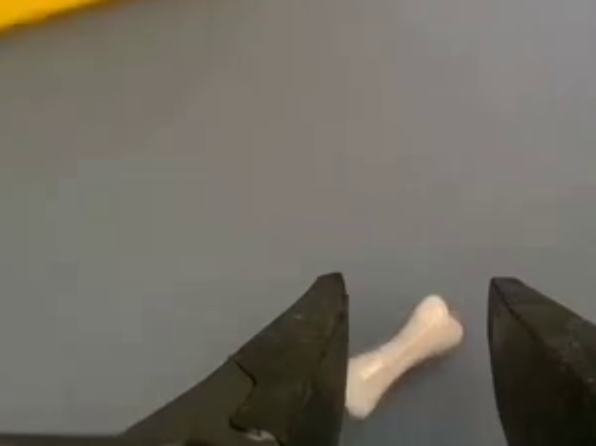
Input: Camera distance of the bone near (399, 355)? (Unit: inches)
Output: 4.5 inches
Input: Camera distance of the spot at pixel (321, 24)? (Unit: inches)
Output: 5.9 inches
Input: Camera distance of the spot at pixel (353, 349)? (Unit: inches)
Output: 4.7 inches
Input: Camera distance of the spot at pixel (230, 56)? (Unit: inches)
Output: 5.8 inches
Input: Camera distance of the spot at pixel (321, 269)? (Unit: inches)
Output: 5.0 inches
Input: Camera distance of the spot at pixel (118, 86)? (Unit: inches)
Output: 5.8 inches
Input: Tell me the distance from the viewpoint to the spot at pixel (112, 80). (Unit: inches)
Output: 5.8 inches
